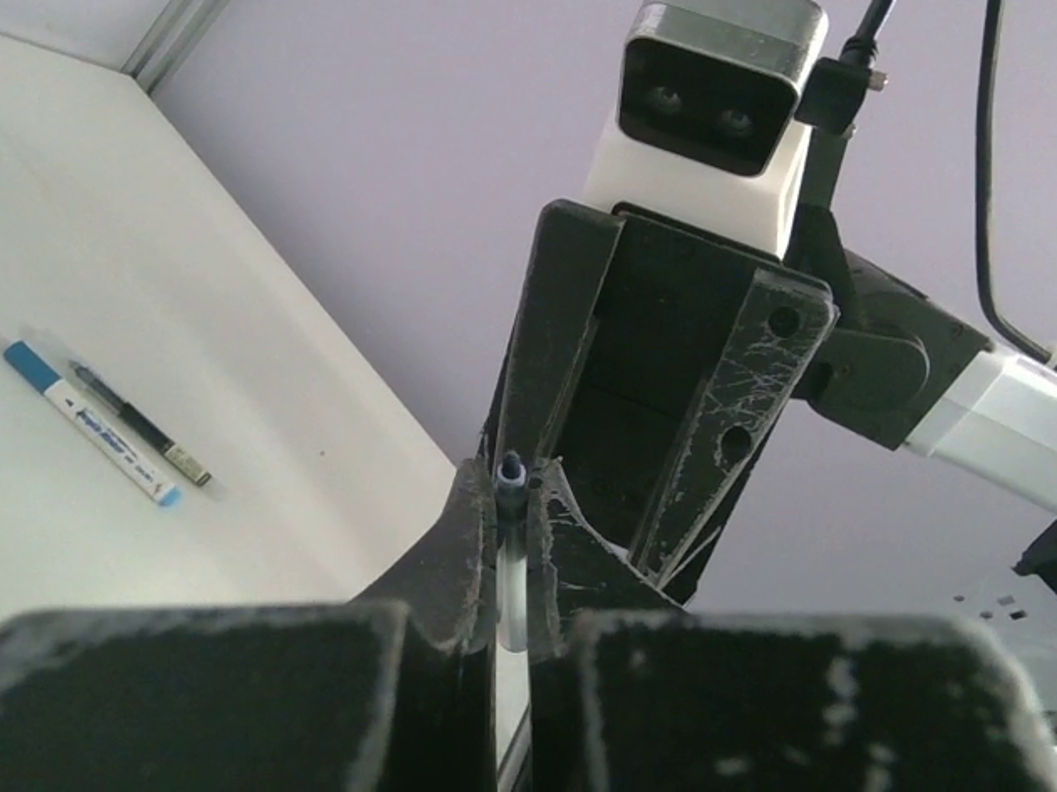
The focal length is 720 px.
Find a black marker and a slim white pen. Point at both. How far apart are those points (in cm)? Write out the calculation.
Black marker: at (128, 414), depth ≈ 42.7 cm
Slim white pen: at (59, 394), depth ≈ 39.8 cm
Difference across the image ≈ 2.5 cm
Depth difference = 42.7 − 39.8 = 2.9 cm
Total distance = √(difference across the image² + depth difference²) = √(2.5² + 2.9²) = 3.8 cm
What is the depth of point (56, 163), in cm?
54.3
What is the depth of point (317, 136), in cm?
74.8
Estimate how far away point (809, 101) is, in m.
0.17
